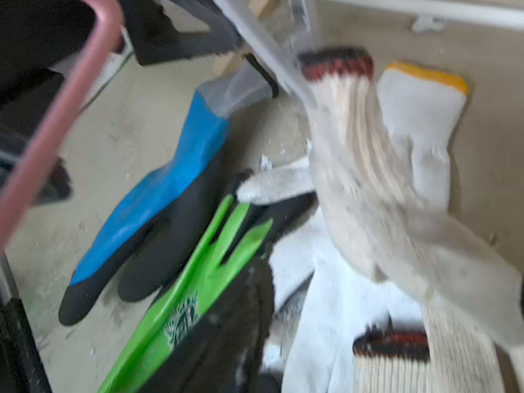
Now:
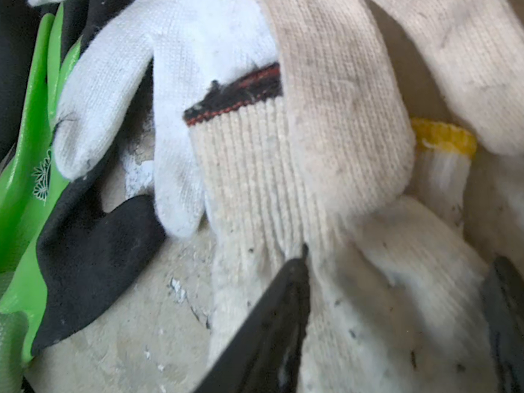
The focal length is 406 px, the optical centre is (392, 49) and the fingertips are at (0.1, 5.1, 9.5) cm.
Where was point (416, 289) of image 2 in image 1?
out of view
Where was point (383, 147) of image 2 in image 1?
out of view
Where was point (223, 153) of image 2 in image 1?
[375, 386]
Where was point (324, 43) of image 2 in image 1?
[459, 345]
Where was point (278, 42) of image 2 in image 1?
[427, 329]
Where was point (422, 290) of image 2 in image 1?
out of view
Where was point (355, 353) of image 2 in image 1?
out of view
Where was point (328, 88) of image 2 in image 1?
[464, 382]
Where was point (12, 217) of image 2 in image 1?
[144, 347]
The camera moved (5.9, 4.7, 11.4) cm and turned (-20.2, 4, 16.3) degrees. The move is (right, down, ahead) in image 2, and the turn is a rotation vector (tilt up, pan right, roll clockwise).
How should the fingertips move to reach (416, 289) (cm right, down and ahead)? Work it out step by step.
Match in image 1: out of view, so can't triangulate
Depth ~ 9.7 cm
Right of the camera ~ 0.6 cm
Down from the camera ~ 5.3 cm
Offset = (right, down, depth) - fingertips = (0.6, 5.3, 9.7) - (0.1, 5.1, 9.5) = (0.5, 0.2, 0.2) cm
Is that point where the fingertips would close? yes
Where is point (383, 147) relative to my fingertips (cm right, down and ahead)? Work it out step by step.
Match in image 1: out of view, so can't triangulate
Depth ~ 10.1 cm
Right of the camera = (x - centre x) * depth / focal length = (383 - 392) * 10.1 / 406 = -0.2 cm
Down from the camera = (y - centre y) * depth / focal length = (147 - 49) * 10.1 / 406 = 2.4 cm
Offset = (right, down, depth) - fingertips = (-0.2, 2.4, 10.1) - (0.1, 5.1, 9.5) = (-0.3, -2.7, 0.6) cm
Is that point where the fingertips would close? no
